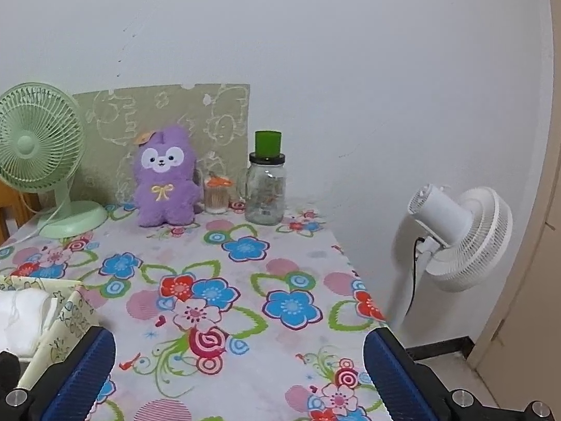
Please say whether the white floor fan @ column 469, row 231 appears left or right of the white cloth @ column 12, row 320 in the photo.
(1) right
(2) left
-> (1)
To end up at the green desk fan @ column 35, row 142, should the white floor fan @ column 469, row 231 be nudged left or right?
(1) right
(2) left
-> (2)
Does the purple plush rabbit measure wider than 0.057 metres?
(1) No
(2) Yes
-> (2)
